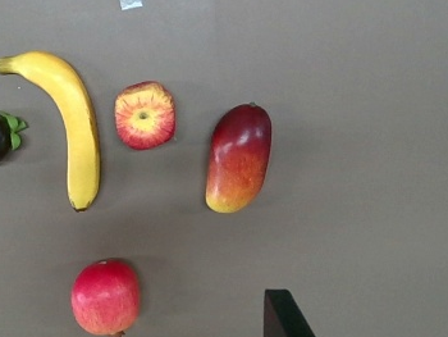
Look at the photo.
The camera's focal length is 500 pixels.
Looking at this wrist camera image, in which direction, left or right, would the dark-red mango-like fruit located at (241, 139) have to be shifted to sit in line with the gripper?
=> Left
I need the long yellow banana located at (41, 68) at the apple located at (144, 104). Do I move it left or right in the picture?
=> Right
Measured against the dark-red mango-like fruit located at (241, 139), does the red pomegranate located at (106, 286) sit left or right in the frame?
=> Left
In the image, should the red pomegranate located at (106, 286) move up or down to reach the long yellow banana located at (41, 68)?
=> Up
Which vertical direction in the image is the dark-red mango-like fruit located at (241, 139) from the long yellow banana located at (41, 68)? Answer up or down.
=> Down
